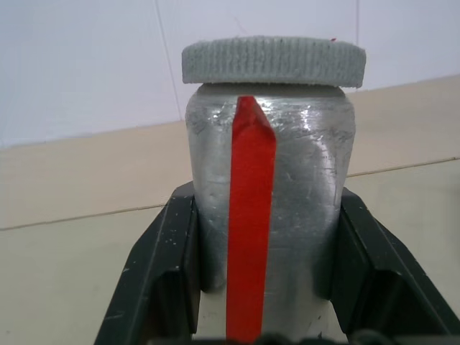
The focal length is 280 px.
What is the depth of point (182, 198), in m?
0.075
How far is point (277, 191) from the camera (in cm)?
6.2
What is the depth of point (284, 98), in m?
0.062
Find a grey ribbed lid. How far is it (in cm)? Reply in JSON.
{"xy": [259, 59], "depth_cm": 5.9}
